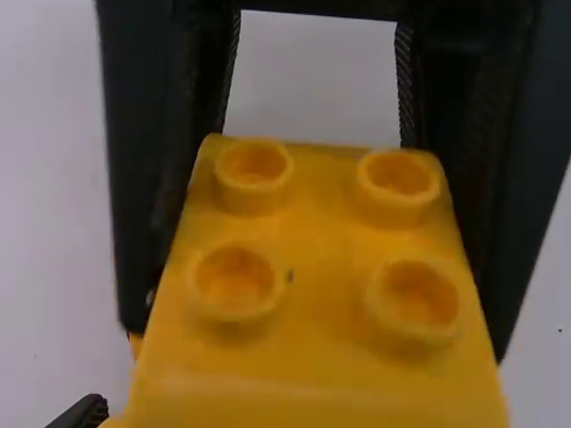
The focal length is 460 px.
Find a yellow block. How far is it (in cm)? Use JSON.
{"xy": [315, 387], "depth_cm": 4.1}
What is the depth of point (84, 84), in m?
0.183
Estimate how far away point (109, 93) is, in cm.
4.8
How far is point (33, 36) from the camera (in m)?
0.208
